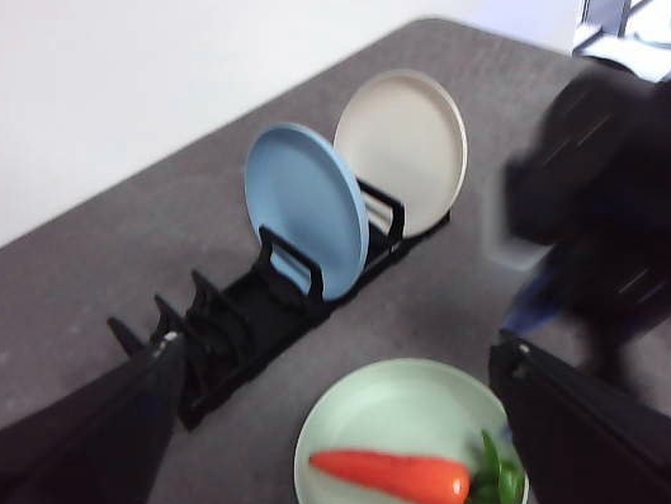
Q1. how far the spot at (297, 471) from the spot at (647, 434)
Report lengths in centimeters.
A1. roughly 46.7 cm

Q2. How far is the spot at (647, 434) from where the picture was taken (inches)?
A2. 3.4 in or so.

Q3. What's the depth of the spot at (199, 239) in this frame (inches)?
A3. Close to 30.8 in.

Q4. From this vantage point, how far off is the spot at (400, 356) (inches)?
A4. About 24.2 in.

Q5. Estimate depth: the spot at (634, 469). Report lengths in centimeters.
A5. Estimated at 8.2 cm.

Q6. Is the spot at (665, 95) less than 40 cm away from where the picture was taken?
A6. yes

